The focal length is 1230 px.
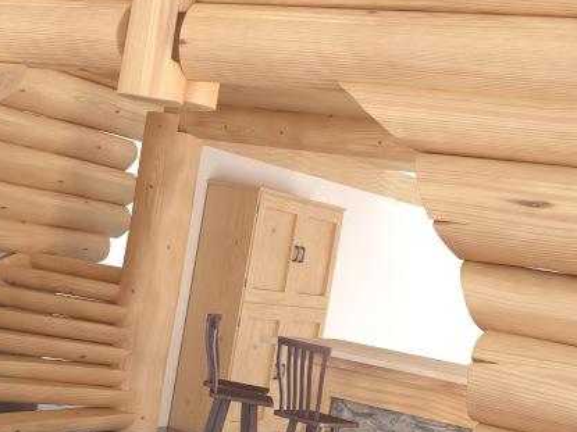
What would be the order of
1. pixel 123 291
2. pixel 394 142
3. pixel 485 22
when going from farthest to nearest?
pixel 123 291 → pixel 394 142 → pixel 485 22

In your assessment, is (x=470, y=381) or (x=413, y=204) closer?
(x=470, y=381)

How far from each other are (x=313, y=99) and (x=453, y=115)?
3.39 metres

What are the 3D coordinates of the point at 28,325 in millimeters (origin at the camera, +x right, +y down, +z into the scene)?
(-2302, 972, 10761)

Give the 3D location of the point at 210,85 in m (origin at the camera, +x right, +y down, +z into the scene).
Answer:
(-0.48, -0.79, 7.50)

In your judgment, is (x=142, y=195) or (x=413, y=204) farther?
(x=413, y=204)

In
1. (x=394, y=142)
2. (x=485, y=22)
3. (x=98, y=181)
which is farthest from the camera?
(x=98, y=181)

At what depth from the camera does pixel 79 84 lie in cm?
1178

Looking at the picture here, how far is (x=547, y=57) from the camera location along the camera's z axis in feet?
19.8

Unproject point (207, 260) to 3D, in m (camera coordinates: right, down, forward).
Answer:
(-0.77, 0.42, 11.73)

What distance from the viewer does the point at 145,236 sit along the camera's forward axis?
1103 centimetres

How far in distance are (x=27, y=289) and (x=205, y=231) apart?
179 cm

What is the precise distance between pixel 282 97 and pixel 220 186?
2.17m

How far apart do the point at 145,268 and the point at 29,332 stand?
3.88ft

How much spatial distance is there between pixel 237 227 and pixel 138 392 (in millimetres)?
1830

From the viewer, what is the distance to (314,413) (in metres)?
7.89

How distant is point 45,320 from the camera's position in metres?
10.8

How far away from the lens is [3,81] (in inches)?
311

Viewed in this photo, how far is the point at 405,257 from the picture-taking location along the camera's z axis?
1617 centimetres

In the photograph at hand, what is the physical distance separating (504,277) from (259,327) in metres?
5.99

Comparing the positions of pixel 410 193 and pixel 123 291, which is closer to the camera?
pixel 123 291

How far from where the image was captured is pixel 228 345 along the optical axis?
37.8 feet

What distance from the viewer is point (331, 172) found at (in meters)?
14.0
